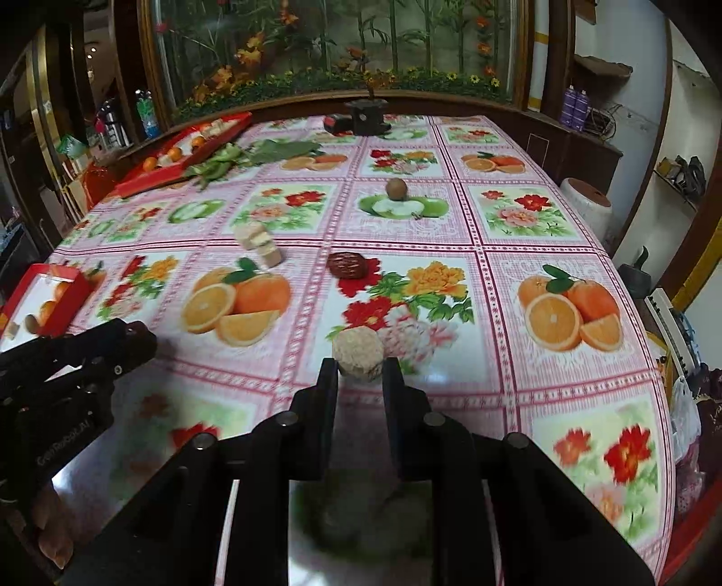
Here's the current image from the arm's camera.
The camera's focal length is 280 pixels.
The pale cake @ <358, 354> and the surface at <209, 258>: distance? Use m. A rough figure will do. 0.16 meters
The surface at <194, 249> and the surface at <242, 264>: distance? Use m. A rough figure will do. 0.06 meters
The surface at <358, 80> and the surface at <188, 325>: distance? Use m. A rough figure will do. 1.17 meters
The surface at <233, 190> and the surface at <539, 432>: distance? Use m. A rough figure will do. 0.35 meters
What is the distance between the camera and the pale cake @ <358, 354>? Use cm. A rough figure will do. 12 centimeters
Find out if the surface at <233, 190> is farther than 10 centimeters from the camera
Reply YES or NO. YES
